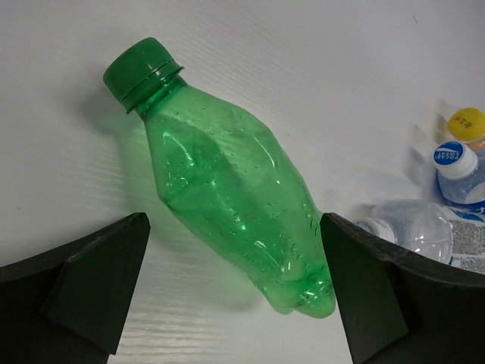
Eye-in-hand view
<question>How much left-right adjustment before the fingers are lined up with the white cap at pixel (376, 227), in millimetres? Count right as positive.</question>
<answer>+92</answer>
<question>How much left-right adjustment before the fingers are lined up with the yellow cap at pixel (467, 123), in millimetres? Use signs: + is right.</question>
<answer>+233</answer>
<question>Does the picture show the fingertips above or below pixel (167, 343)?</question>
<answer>above</answer>
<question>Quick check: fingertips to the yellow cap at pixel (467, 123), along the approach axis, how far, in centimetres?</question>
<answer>15.5</answer>
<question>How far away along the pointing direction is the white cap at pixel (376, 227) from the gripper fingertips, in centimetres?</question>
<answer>1.9</answer>
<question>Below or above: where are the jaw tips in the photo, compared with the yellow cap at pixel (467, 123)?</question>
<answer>below</answer>
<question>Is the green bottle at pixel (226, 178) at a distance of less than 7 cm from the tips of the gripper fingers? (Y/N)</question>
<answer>Y</answer>
